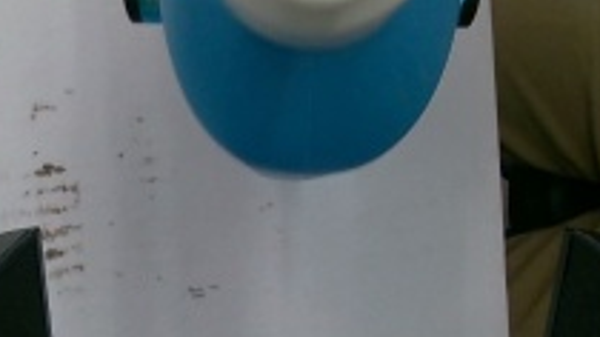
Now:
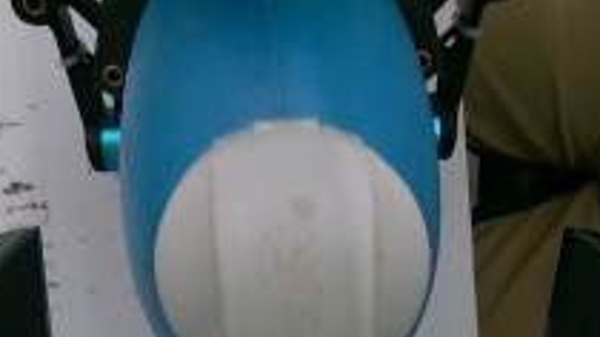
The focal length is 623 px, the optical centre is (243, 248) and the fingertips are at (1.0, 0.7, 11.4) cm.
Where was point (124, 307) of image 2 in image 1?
[150, 294]
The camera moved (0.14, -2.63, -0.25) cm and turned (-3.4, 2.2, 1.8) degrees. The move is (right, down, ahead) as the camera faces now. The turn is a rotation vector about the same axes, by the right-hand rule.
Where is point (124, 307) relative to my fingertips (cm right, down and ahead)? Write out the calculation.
Match in image 1: (150, 294)
Lens distortion: small
With the camera's turn undone = (150, 294) rotated by (3.4, -2.2, -1.8) degrees = (127, 260)
Parallax in y = 260 − 307 = -47 px
Pixels from centre = 260 − 248 = 12 px
Depth = (focal length × move down − pixels from centre × move ahead) ÷ parallax = (623 × (-2.63) − 12 × (-0.25)) ÷ (-47) = (-1638.49 − (-3)) ÷ (-47) = -1635.49 ÷ (-47) = 34.8 cm
Right of the camera = (x − centre x) × depth ÷ focal length = (124 − 243) × 34.8 ÷ 623 = -6.6 cm
Down from the camera = (y − centre y) × depth ÷ focal length = (307 − 248) × 34.8 ÷ 623 = 3.3 cm
From the fingertips = (right, down, depth) − fingertips = (-6.6, 3.3, 34.8) − (1.0, 0.7, 11.4) = (-7.6, 2.6, 23.4) cm
Between the fingers? no
